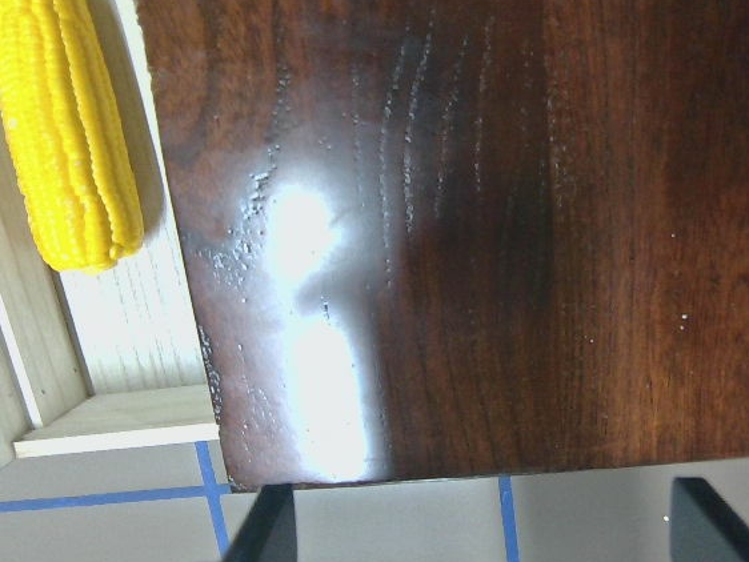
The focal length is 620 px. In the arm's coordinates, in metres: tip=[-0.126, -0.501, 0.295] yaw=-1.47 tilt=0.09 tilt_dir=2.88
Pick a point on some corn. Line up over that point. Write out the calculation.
Corn: pixel (67, 124)
Where the gripper would land: (469, 367)
Offset right in the image: about -0.178 m
Offset up in the image: about 0.103 m
Image right, in the arm's axes = (cos(yaw), sin(yaw)) = (cos(-1.47), sin(-1.47)) = (0.101, -0.995)
Image up, in the arm's axes = (-sin(yaw), cos(yaw)) = (0.995, 0.101)
Move = offset right * image right + offset up * image up = -0.178 * (0.101, -0.995) + 0.103 * (0.995, 0.101) = (0.085, 0.188) m
Goal = tip + move = (-0.126, -0.501) + (0.085, 0.188) = (-0.041, -0.313) m
Distance to move = sqrt(0.085^2 + 0.188^2) = 0.206 m
Lined up before the move (within 0.02 m)? 0.206 >= 0.02, so no
